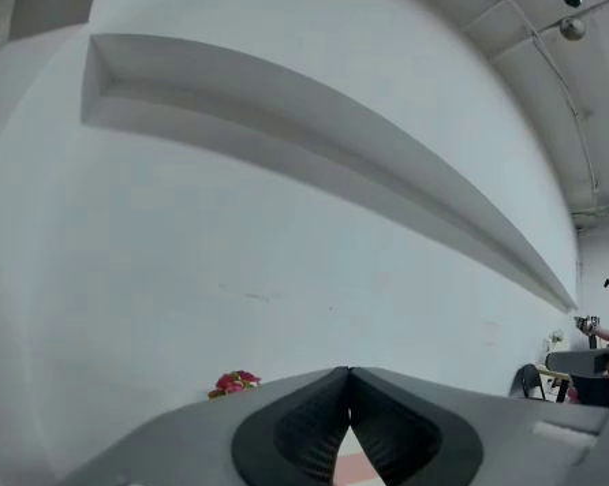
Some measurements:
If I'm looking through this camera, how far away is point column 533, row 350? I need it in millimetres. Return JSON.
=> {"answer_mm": 875}
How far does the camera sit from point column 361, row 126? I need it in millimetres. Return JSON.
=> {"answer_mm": 485}
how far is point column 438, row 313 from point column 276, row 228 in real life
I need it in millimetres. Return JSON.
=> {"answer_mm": 614}
